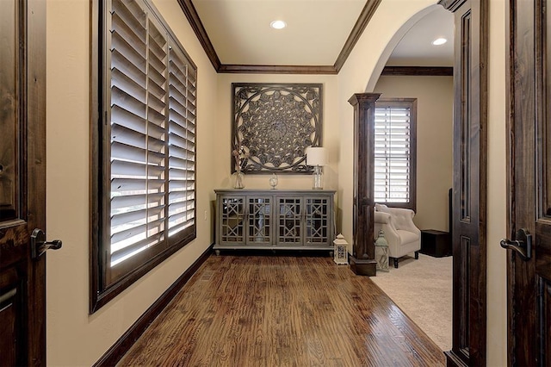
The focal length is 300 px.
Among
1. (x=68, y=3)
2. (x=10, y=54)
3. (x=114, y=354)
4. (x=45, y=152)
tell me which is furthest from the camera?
(x=114, y=354)

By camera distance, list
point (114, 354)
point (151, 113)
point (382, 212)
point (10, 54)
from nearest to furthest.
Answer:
point (10, 54)
point (114, 354)
point (151, 113)
point (382, 212)

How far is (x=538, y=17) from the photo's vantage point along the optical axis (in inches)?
39.4

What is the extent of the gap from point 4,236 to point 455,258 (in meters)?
1.92

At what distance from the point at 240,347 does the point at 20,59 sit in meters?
1.81

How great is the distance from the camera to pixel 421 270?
372 centimetres

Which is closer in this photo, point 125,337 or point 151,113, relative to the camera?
point 125,337

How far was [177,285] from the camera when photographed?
283 centimetres

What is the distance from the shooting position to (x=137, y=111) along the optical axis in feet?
6.43

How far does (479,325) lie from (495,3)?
1502mm

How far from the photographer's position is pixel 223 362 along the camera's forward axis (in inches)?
69.3

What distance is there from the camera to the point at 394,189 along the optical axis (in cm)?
495

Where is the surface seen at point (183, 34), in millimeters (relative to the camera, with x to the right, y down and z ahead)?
(-895, -1449, 2971)

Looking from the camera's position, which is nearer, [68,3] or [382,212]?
[68,3]

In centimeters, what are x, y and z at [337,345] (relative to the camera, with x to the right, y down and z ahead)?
(40, 103, 195)

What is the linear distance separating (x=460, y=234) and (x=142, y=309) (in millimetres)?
2042

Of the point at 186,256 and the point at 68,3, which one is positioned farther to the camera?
the point at 186,256

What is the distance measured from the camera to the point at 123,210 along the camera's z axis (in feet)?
5.94

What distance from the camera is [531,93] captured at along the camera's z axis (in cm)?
103

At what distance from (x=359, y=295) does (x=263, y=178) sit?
7.94 ft

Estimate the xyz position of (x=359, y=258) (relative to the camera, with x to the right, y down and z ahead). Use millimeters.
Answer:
(959, 861, 3479)

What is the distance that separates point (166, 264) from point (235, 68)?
3.23m

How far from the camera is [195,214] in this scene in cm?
343
